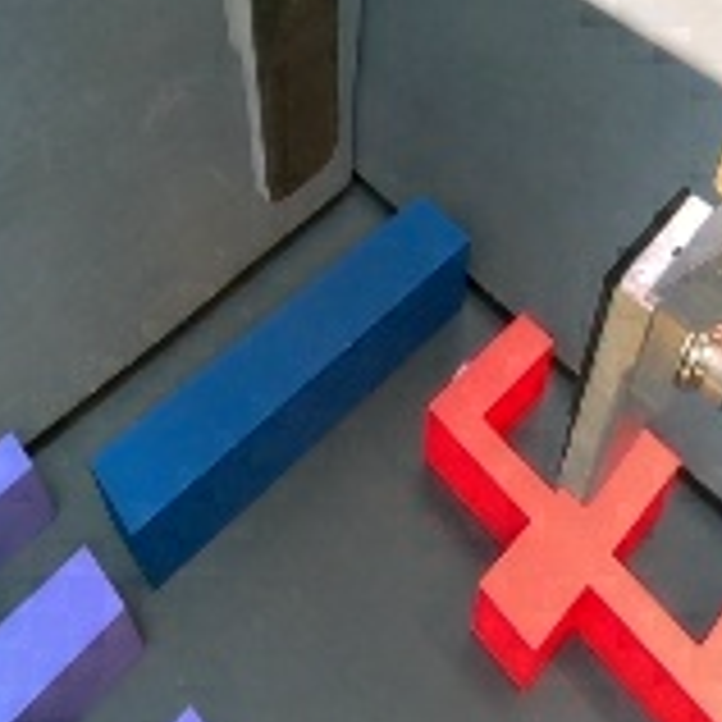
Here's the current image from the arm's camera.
Give me the difference in range between the spot at pixel (235,536) and the spot at pixel (408,719), the first being farther.
Answer: Approximately 1.8 inches.
Give me the difference in range between the spot at pixel (472,303) and the spot at pixel (226,468), the first being farther.
Answer: Approximately 3.6 inches.
Give me the difference in range between the spot at pixel (75,422) and the spot at pixel (180,422), the first being farther.
Answer: Approximately 1.9 inches.
